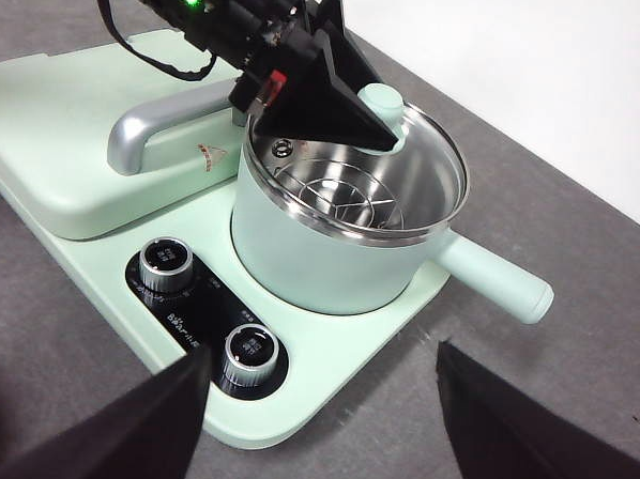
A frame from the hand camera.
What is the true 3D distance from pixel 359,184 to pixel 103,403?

about 9.3 in

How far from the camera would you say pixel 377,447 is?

about 13.6 in

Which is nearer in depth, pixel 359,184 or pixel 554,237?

pixel 359,184

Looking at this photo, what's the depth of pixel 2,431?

about 11.5 in

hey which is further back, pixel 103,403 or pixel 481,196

pixel 481,196

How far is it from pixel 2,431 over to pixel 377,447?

about 9.5 in

